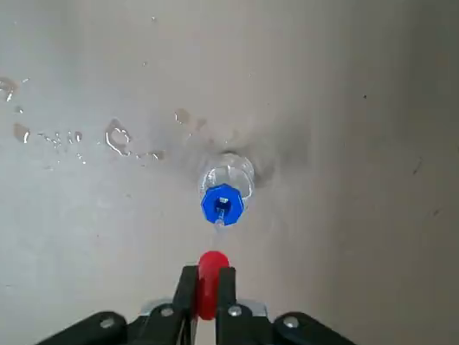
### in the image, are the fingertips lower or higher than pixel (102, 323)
Higher.

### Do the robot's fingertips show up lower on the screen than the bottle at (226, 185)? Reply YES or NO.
YES.

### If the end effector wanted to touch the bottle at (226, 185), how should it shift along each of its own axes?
0.6 centimetres to the right, 2.2 centimetres up, 13.0 centimetres forward.

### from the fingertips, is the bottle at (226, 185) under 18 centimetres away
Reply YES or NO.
YES.

